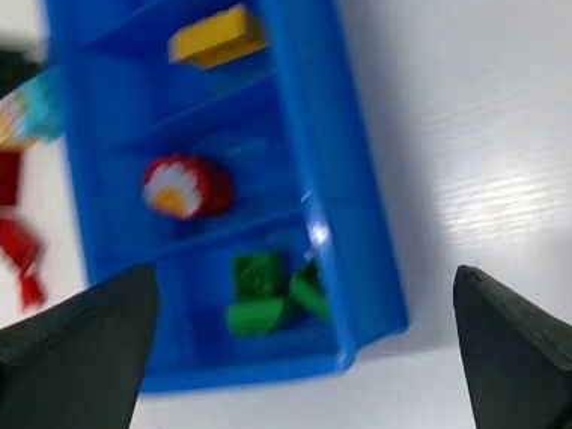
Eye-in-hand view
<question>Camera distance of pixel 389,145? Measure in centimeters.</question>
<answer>37.0 cm.</answer>
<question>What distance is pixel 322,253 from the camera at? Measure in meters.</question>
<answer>0.301 m.</answer>
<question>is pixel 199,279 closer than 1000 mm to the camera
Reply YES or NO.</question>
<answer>YES.</answer>
